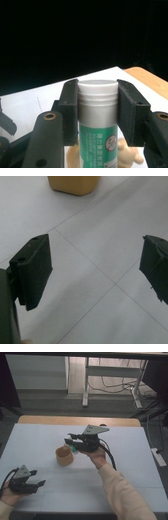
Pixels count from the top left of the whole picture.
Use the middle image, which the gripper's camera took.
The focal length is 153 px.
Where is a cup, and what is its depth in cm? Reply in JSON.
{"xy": [75, 184], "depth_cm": 18.2}
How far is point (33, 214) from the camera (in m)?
0.183
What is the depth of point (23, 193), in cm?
20.1
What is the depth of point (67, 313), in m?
0.129
